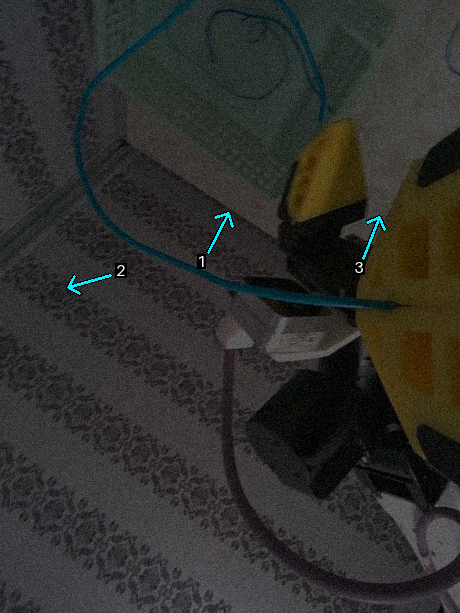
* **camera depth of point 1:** 85 cm.
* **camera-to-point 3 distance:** 59 cm.
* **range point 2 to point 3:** 56 cm.
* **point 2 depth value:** 71 cm.
